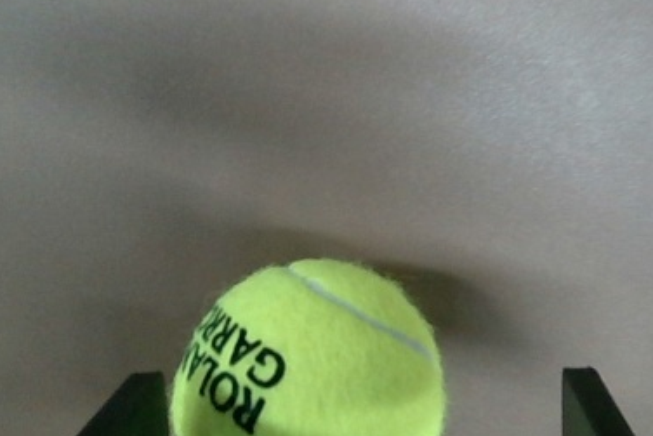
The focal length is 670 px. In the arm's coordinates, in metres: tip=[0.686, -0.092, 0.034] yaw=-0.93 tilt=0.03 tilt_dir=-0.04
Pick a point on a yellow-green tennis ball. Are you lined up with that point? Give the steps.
Yellow-green tennis ball: pixel (308, 391)
Going straight down, the gripper lands at: (365, 386)
Error right in the picture ≈ -0.011 m
Error up in the picture ≈ 0.009 m
Picture right, in the arm's axes = (cos(yaw), sin(yaw)) = (cos(-0.93), sin(-0.93)) = (0.598, -0.802)
Picture up, in the arm's axes = (-sin(yaw), cos(yaw)) = (0.802, 0.598)
Move = error right × picture right + error up × picture up = -0.011 × (0.598, -0.802) + 0.009 × (0.802, 0.598) = (0.001, 0.014) m
New position = tip + move = (0.686, -0.092) + (0.001, 0.014) = (0.687, -0.078) m
Distance to move = √(0.001² + 0.014²) = 0.014 m
Lined up (within 0.02 m)? 0.014 < 0.02, so yes
